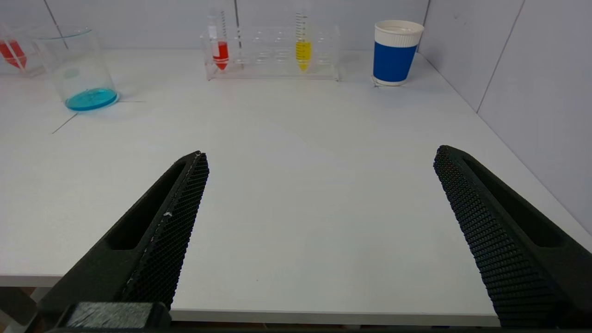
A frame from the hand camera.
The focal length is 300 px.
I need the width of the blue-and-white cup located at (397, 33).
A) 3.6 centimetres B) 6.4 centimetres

B

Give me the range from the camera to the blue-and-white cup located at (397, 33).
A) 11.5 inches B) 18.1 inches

B

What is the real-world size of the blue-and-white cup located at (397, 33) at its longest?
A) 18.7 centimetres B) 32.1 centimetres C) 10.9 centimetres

C

